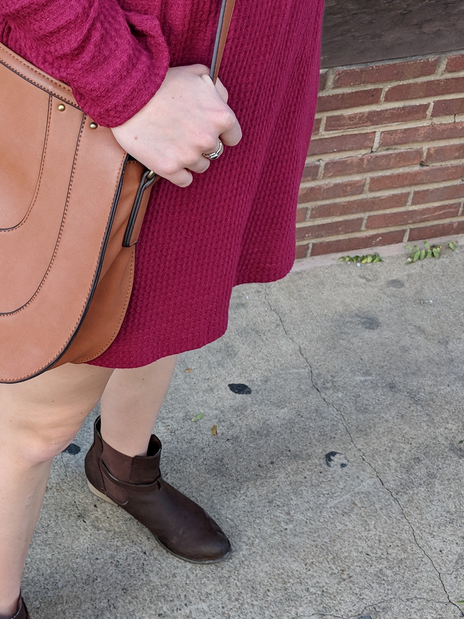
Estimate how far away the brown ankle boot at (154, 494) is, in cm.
171.2
